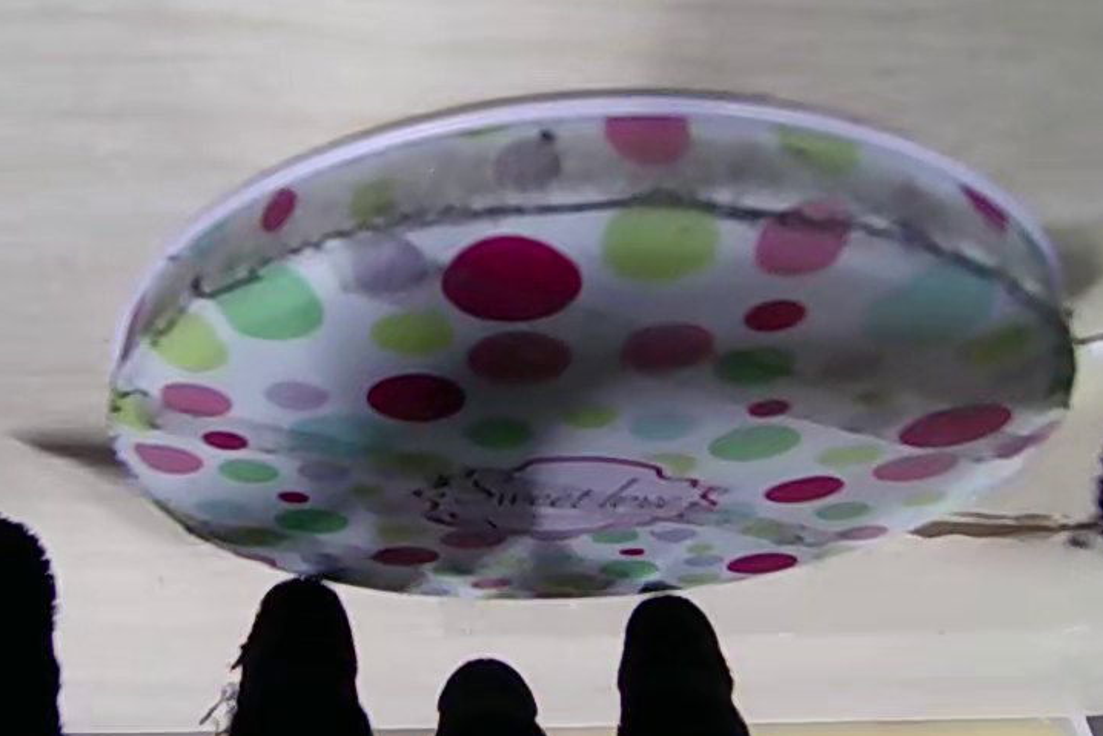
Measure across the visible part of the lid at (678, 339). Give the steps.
True size ≈ 11.1 cm
Edge pixels: (110, 370), (1071, 319)
Size in pixels = sqrt((1071 - 110)^2 + (370 - 319)^2) = 962 px
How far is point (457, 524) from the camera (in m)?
0.13
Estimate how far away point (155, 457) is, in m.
0.12
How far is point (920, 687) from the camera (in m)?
0.36
